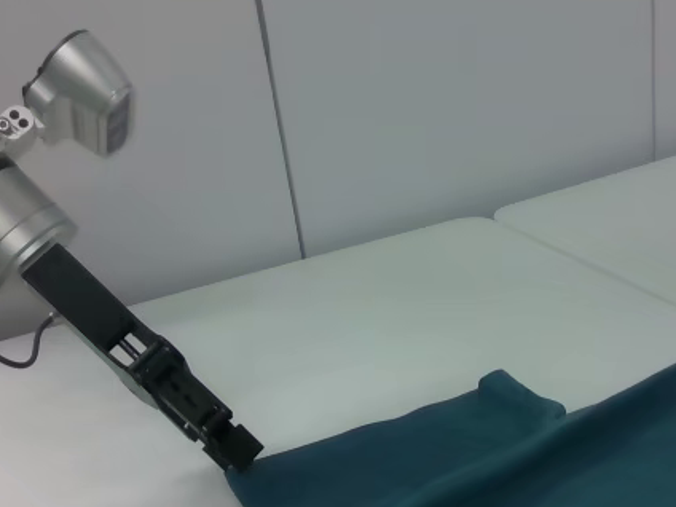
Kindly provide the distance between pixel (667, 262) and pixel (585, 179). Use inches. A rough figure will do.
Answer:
10 inches
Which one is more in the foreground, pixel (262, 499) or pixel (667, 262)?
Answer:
Pixel (262, 499)
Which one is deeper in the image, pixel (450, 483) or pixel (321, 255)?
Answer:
Pixel (321, 255)
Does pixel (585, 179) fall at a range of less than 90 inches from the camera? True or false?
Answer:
True
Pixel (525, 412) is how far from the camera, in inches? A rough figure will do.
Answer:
22 inches
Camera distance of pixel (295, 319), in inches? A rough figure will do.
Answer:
29 inches
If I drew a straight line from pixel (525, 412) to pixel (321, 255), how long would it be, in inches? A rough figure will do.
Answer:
14 inches
